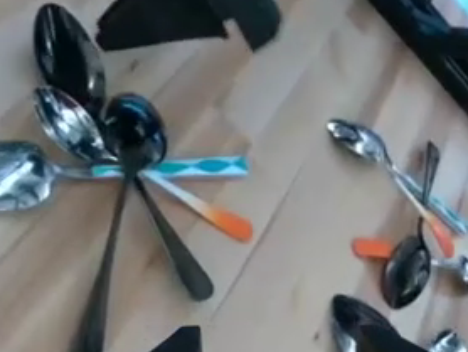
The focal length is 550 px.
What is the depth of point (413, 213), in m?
0.519
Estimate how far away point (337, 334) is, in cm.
40.7
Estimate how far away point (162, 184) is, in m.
0.355
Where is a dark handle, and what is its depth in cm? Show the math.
Location: (186, 265)
Endpoints: (135, 184), (206, 297)
Size in pixels = sqrt((206 - 135)^2 + (297 - 184)^2) = 133 px
Real size: about 8.5 cm
Depth = focal length * real size / size in pixels = 550 * 8.5 / 133 = 35.2 cm
